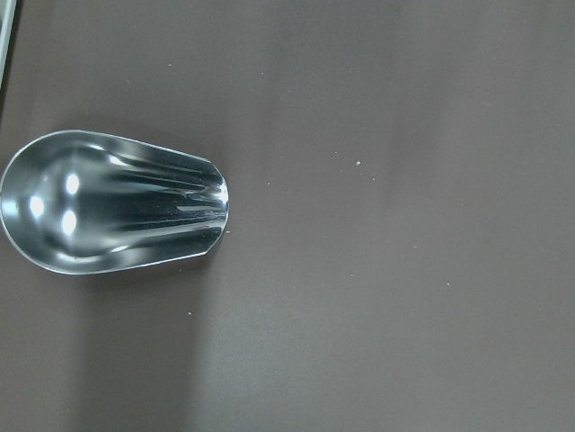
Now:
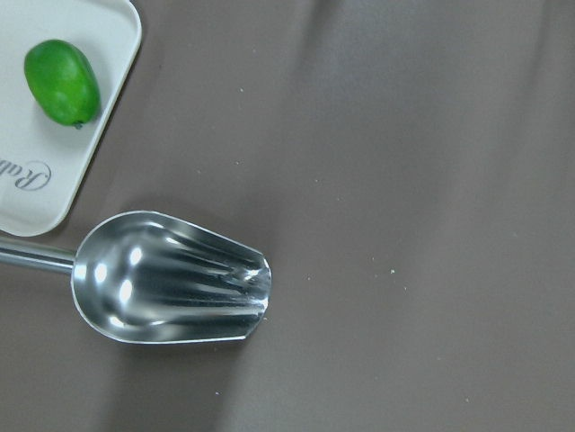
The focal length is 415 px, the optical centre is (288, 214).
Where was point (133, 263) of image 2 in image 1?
[71, 191]
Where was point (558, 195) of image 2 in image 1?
[532, 53]
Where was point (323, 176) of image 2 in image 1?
[269, 66]
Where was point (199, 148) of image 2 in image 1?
[123, 53]
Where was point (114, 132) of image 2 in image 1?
[22, 47]
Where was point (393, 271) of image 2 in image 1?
[358, 162]
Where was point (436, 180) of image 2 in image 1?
[396, 54]
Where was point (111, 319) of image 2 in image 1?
[59, 254]
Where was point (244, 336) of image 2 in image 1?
[206, 251]
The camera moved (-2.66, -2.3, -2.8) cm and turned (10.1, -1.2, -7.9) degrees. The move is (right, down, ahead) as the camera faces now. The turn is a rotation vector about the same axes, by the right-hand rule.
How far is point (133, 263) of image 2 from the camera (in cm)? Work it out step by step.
Same point in image 1: (71, 191)
Lens distortion: small
With the camera's turn undone = (71, 191) rotated by (-10.1, 1.2, 7.9) degrees = (82, 235)
Parallax in x = 82 - 133 = -51 px
Pixels from centre = 82 - 288 = -206 px
Depth = (focal length * move right - pixels from centre * move ahead) / parallax = (415 * (-2.66) - (-206) * (-2.8)) / (-51) = (-1103.9 - 576.8) / (-51) = -1680.7 / (-51) = 33.0 cm
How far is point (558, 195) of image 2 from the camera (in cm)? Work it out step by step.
Same point in image 1: (532, 53)
Lens distortion: small
With the camera's turn undone = (532, 53) rotated by (-10.1, 1.2, 7.9) degrees = (547, 165)
Parallax in y = 165 - 195 = -30 px
Pixels from centre = 165 - 214 = -49 px
Depth = (focal length * move down - pixels from centre * move ahead) / parallax = (415 * (-2.3) - (-49) * (-2.8)) / (-30) = (-954.5 - 137.2) / (-30) = -1091.7 / (-30) = 36.4 cm
